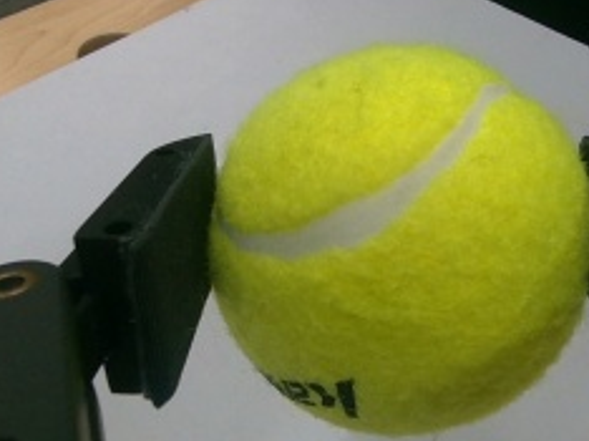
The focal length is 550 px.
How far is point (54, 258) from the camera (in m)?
0.248
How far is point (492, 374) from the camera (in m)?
0.072
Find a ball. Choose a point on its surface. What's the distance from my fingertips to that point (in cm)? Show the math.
Where the fingertips would meet: at (383, 198), depth ≈ 10.8 cm
Ball: at (403, 233), depth ≈ 6.4 cm
Forward = object depth - fingertip depth = 6.4 - 10.8 = -4.4 cm
Right of the fingertips ≈ 0.0 cm
Down from the fingertips ≈ 0.6 cm
Total distance = sqrt(forward^2 + right^2 + down^2) = sqrt((-4.4)^2 + 0.0^2 + 0.6^2) = 4.4 cm
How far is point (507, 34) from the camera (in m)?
0.440
